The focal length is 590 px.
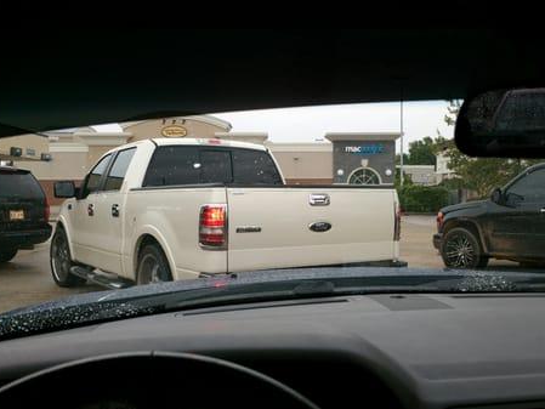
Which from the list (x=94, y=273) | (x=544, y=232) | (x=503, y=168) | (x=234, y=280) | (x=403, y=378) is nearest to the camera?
(x=403, y=378)

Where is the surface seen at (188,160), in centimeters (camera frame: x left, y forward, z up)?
(79, 555, 41)

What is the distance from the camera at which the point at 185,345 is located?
181cm

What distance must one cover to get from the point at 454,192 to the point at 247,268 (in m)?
2.45

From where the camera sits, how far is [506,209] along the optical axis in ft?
15.0

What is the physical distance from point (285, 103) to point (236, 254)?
3.14 metres

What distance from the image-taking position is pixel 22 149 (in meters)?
2.22

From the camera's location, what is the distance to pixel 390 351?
6.26 ft

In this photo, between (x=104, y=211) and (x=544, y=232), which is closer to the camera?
(x=544, y=232)

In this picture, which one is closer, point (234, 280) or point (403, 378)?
point (403, 378)

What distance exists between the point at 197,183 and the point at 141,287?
2.37 metres

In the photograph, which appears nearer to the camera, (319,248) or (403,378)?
(403,378)

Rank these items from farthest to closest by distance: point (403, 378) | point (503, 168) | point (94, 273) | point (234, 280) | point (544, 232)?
1. point (94, 273)
2. point (544, 232)
3. point (234, 280)
4. point (503, 168)
5. point (403, 378)

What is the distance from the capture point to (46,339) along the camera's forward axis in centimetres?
196

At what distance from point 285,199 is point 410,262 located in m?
1.90

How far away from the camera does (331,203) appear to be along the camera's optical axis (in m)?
5.54

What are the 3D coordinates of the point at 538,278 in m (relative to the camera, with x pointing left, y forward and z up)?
(-1.40, 3.05, -0.39)

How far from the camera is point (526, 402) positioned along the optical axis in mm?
1730

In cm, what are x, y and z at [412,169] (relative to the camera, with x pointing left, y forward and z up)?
(-74, 309, 19)

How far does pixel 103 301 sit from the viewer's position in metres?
2.50

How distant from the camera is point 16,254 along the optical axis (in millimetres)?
4631

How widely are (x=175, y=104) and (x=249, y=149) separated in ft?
12.4

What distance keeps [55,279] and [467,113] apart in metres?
4.39
